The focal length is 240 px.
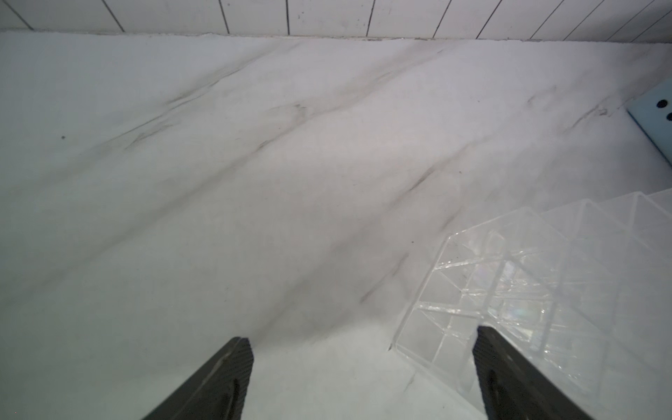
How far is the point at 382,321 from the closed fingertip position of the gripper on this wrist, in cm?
5.3

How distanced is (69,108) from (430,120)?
0.239m

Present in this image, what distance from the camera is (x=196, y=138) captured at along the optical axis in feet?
0.496

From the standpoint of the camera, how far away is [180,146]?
148mm

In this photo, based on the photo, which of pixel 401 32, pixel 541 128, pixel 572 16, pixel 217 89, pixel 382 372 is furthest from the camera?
pixel 572 16

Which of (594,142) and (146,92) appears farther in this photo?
(594,142)

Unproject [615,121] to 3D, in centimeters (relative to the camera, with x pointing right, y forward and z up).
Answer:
(26.7, 23.5, 8.5)

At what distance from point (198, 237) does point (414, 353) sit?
14.2cm

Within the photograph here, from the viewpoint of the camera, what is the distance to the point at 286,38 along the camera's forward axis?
18.8 cm

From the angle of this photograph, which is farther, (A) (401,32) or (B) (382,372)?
(A) (401,32)

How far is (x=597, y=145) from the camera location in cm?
22.1

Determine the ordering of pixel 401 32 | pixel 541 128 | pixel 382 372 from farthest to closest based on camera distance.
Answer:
1. pixel 401 32
2. pixel 541 128
3. pixel 382 372

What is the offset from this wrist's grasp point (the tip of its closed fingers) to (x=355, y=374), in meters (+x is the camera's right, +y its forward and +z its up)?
(0.004, 0.037, -0.035)

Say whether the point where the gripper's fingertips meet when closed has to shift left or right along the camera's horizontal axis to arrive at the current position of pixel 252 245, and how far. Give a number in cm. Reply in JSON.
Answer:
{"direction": "left", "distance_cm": 5.7}

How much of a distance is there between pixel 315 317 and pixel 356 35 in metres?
0.237

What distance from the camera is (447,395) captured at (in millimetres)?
139

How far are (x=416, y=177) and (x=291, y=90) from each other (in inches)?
4.32

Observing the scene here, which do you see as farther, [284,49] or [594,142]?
[594,142]

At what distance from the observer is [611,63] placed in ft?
0.855

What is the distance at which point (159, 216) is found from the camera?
0.443 feet

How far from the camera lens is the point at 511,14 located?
247 mm

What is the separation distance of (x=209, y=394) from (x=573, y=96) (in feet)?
1.144

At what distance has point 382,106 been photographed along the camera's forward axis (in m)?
0.185

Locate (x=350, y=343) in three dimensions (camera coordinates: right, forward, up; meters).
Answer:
(0.001, 0.136, -0.072)

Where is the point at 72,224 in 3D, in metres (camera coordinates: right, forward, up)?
(-0.147, 0.126, -0.007)

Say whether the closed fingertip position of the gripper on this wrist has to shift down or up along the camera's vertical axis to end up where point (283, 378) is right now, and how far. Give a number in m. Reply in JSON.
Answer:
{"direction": "down", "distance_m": 0.033}
